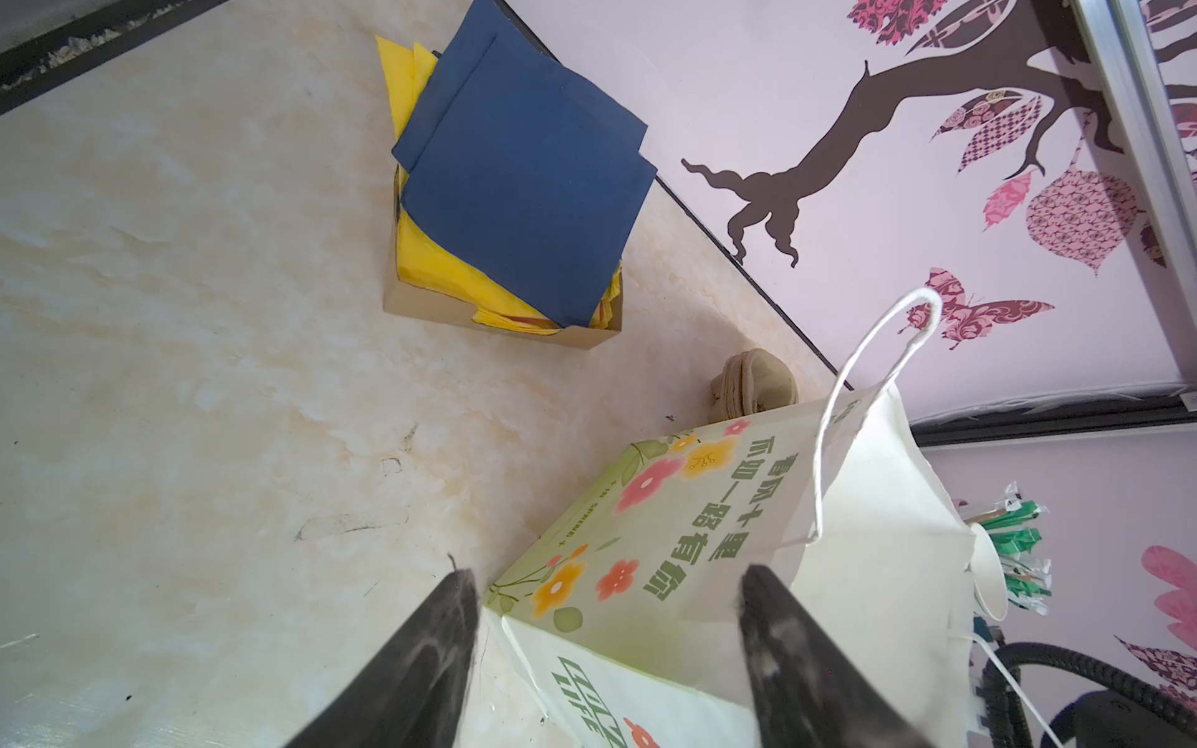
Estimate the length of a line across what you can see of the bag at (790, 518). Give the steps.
True span: about 29.2 cm
Endpoints: (560, 518), (959, 518)
Span in pixels = 959 - 560 = 399 px
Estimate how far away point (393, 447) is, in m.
0.32
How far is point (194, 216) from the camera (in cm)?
28.5
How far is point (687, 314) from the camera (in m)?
0.57
